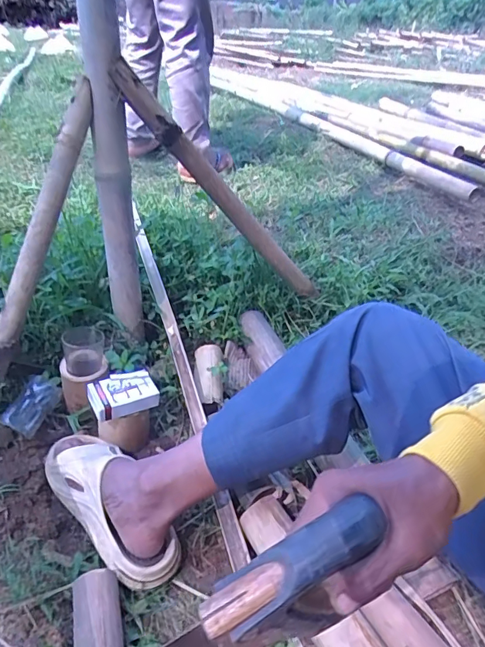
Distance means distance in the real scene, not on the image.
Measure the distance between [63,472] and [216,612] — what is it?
43.9 cm

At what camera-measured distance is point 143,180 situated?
1.550m

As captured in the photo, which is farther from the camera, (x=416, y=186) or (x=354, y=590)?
(x=416, y=186)

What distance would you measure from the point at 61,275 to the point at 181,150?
30.2 cm

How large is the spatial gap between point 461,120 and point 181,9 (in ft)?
5.283

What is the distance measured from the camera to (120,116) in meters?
0.693

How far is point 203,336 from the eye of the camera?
0.922 meters

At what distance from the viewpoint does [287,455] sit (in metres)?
0.545

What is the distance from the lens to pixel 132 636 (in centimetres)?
52.1

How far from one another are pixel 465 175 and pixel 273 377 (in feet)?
4.896

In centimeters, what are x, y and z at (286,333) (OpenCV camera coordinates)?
(9.5, 2.2, 98.0)

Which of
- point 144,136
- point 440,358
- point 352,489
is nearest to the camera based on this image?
point 352,489

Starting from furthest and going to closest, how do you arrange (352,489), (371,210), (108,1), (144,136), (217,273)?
(144,136) → (371,210) → (217,273) → (108,1) → (352,489)

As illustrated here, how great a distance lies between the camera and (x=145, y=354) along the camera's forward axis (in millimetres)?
853

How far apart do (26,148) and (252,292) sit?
1.168 m

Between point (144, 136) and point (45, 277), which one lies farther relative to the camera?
point (144, 136)

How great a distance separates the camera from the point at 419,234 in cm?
132.8

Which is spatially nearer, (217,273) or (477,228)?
(217,273)

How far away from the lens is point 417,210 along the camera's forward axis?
4.929 ft

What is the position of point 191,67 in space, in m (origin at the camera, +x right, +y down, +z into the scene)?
(-0.149, -0.755, 1.322)

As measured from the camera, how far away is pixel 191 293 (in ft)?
3.256

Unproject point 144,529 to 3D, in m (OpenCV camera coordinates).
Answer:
(-0.123, 0.260, 0.567)

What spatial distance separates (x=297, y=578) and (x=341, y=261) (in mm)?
969
